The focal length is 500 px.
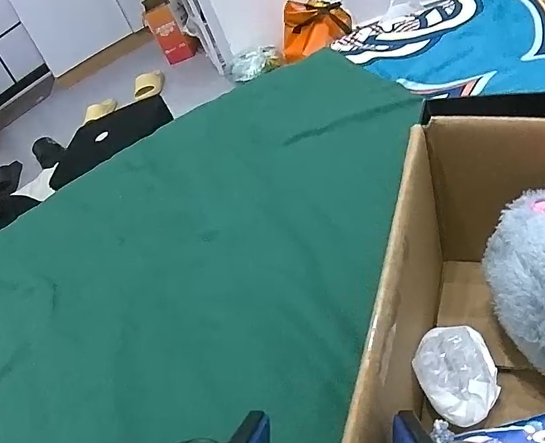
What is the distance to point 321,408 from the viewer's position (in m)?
0.26

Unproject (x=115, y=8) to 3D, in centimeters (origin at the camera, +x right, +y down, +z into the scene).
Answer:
(-83.8, -113.6, 235.3)

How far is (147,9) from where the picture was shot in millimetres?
1934

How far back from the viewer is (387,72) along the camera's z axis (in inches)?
19.07

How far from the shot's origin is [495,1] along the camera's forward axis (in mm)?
530

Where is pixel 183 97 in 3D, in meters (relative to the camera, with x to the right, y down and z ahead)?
(-0.328, -0.456, 1.754)

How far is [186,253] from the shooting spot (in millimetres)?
393

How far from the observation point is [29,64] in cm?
278.6

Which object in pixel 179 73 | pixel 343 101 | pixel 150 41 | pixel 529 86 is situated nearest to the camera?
pixel 529 86

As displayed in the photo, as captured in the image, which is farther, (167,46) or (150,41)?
(150,41)

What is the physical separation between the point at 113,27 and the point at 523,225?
2636mm

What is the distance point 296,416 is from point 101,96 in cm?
215.8

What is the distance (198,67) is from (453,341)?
188.6 centimetres

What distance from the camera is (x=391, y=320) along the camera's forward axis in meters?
0.16

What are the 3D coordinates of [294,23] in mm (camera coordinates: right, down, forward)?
(49, -558, 1318)

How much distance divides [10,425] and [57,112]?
89.44 inches

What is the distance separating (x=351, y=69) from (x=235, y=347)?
331 millimetres

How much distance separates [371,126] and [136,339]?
0.26m

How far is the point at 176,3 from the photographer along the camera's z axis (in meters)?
1.88

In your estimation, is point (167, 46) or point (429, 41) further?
point (167, 46)

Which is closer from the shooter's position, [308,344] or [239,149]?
[308,344]

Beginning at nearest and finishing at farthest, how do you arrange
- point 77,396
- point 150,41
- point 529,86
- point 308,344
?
point 308,344, point 77,396, point 529,86, point 150,41

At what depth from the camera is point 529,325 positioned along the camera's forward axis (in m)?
0.18
